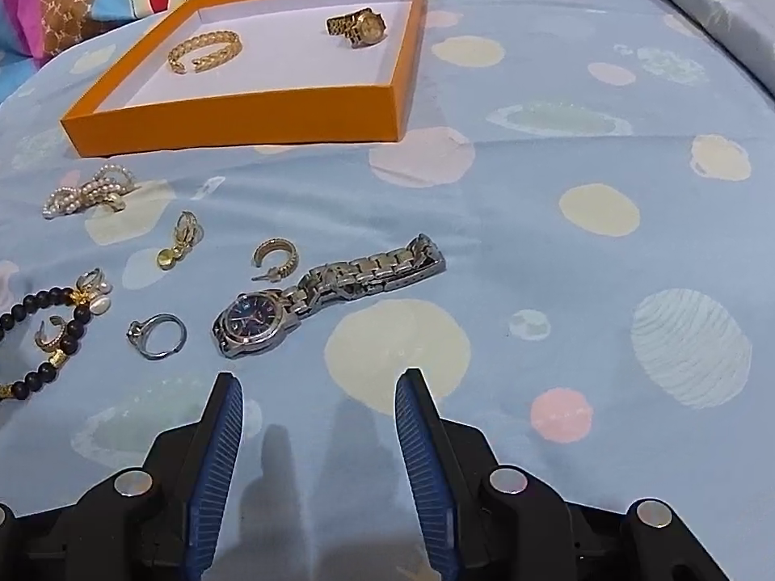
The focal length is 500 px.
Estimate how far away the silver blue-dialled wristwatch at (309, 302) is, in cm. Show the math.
Actual size: about 8.8 cm
Edge pixels: (213, 336), (443, 255)
Size in pixels = sqrt((443 - 213)^2 + (336 - 255)^2) = 244 px
Distance = focal length * actual size / size in pixels = 500 * 8.8 / 244 = 18.0 cm
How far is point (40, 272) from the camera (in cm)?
23.4
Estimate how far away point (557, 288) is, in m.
0.163
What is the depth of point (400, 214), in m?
0.203
